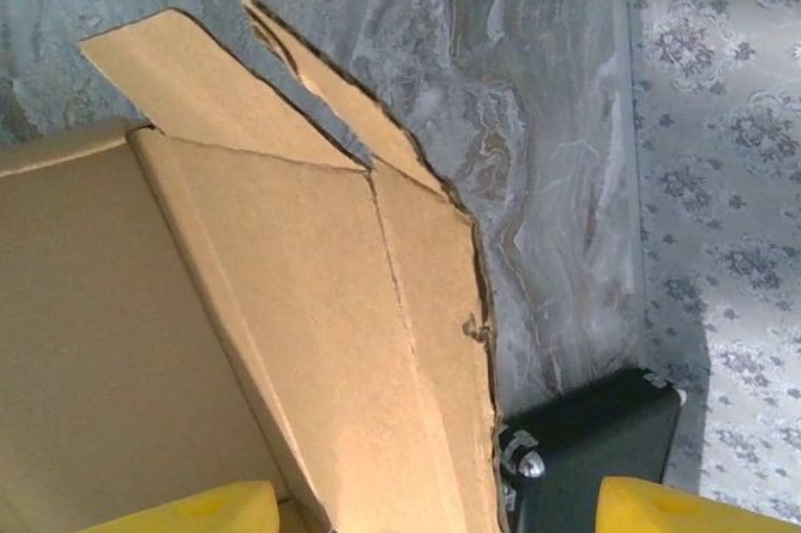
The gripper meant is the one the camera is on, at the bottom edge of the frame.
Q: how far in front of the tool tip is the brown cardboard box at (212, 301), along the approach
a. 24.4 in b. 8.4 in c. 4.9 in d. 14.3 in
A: b
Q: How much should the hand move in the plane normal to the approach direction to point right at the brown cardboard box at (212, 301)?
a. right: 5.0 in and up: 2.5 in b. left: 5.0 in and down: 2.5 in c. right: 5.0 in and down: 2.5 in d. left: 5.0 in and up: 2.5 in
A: b
